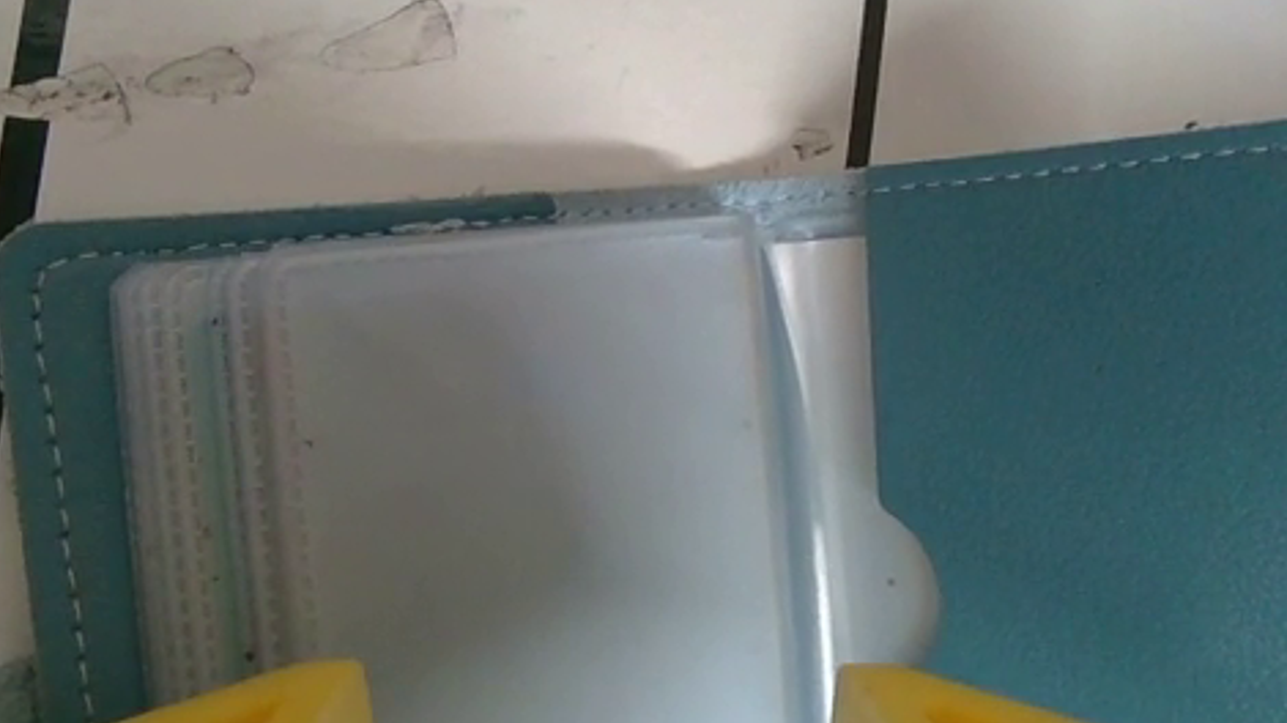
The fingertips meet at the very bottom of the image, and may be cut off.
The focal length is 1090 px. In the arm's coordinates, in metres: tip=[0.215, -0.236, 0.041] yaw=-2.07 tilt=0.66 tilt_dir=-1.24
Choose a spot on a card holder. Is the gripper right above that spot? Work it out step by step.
Card holder: pixel (1167, 423)
Where the gripper would land: (521, 658)
Offset right in the picture ~ 0.062 m
Offset up in the picture ~ 0.024 m
Picture right, in the arm's axes = (cos(yaw), sin(yaw)) = (cos(-2.07), sin(-2.07)) = (-0.479, -0.878)
Picture up, in the arm's axes = (-sin(yaw), cos(yaw)) = (0.878, -0.479)
Move = offset right * picture right + offset up * picture up = 0.062 * (-0.479, -0.878) + 0.024 * (0.878, -0.479) = (-0.009, -0.066) m
Goal = tip + move = (0.215, -0.236) + (-0.009, -0.066) = (0.206, -0.302) m
Distance to move = sqrt((-0.009)**2 + (-0.066)**2) = 0.067 m
Lined up (within 0.02 m)? 0.067 >= 0.02, so no
